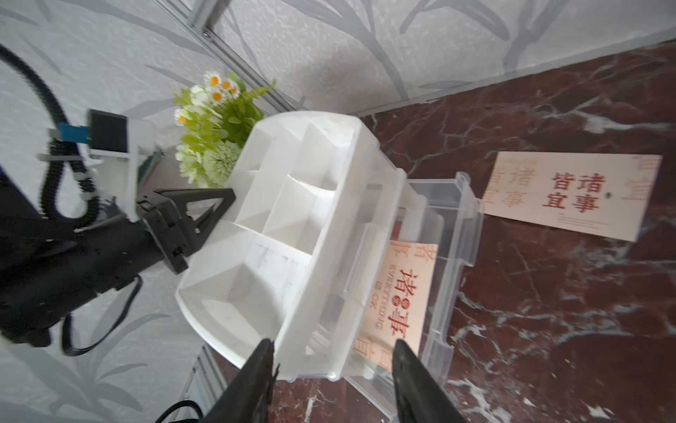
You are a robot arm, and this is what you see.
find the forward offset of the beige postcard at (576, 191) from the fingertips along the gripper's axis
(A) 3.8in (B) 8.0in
B
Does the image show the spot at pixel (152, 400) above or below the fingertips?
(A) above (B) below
B
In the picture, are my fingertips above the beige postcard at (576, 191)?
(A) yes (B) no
B
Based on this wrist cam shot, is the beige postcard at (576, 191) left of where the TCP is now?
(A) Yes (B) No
B
